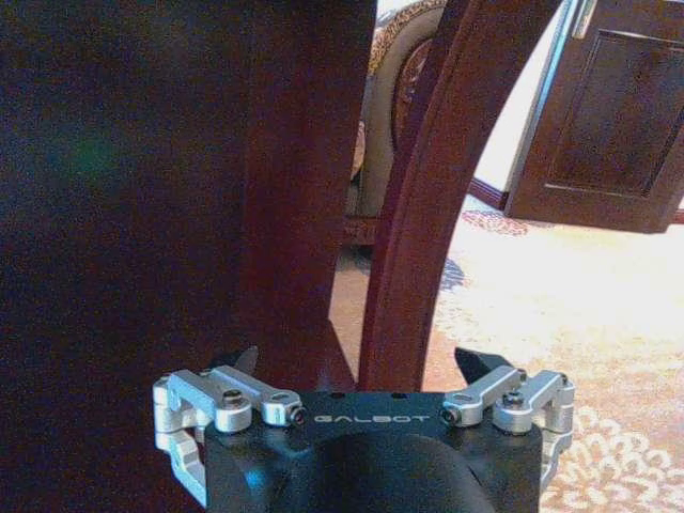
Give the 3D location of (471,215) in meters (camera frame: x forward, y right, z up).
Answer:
(1.896, 0.605, 0.196)

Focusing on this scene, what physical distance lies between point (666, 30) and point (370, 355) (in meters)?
2.006

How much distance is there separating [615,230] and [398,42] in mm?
1603

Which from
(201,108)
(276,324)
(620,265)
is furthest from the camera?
(620,265)

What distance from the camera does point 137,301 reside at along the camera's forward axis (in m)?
0.697

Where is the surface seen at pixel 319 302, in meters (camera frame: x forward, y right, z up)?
(0.827, -0.038, -0.087)

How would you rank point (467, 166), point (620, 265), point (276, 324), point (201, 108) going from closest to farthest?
point (467, 166), point (201, 108), point (276, 324), point (620, 265)

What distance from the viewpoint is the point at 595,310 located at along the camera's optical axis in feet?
4.070

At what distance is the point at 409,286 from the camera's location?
0.422 metres

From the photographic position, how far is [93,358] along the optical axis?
679 mm

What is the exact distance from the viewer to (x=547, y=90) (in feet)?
5.655

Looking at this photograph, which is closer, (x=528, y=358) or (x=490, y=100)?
(x=490, y=100)

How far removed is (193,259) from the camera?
70.6cm

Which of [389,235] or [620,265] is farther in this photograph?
[620,265]

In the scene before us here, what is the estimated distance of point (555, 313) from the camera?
118.4 cm

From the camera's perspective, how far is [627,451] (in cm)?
76.1

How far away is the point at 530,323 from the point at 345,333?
1.732 feet

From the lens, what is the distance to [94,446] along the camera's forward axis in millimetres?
552

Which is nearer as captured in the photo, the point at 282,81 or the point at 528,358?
the point at 282,81

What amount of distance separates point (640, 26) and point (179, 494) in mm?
2140

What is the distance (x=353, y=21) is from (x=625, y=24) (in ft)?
5.221

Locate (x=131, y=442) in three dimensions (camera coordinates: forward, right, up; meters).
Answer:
(0.565, -0.281, -0.252)

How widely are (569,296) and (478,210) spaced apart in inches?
30.26
